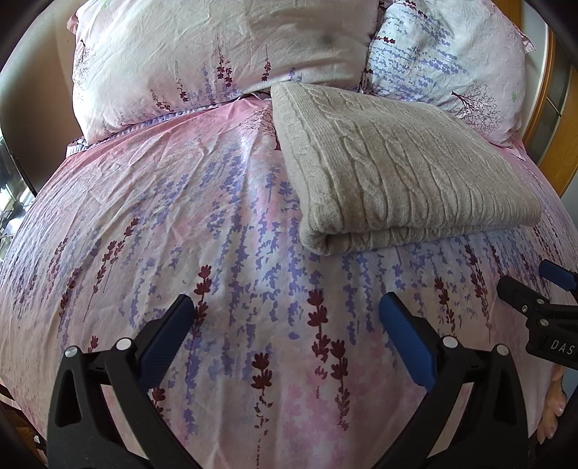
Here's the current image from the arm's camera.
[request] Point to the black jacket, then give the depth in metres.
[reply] This photo doesn't show any black jacket.
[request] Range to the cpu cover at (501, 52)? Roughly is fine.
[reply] I can't see the cpu cover here.
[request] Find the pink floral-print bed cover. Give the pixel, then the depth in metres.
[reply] (181, 224), 0.15 metres
